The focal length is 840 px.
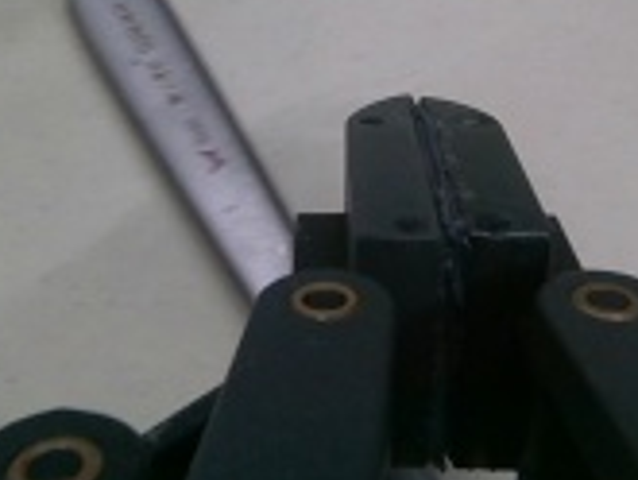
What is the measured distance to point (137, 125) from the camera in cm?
11.6

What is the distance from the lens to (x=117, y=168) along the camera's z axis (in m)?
0.113

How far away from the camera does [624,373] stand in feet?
0.212

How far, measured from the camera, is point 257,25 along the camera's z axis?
12.4cm

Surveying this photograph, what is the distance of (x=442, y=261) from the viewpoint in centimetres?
7.9

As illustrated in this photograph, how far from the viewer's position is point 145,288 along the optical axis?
0.355 feet

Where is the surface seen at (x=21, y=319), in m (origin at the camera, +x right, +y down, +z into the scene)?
(-0.037, 0.010, 0.105)

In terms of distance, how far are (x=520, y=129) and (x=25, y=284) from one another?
7.3cm

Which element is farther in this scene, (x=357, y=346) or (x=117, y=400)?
(x=117, y=400)

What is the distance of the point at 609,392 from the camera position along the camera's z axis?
6.3cm

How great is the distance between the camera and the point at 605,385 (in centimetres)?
6.4

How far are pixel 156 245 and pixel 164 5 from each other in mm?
37

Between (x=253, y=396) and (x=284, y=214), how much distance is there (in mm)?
53

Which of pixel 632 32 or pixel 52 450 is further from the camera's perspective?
pixel 632 32

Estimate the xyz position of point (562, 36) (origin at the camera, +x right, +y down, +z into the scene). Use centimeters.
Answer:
(3.9, -3.3, 13.1)

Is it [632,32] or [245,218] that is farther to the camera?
[632,32]

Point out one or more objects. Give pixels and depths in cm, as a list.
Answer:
- fork (187, 129): 11.6 cm
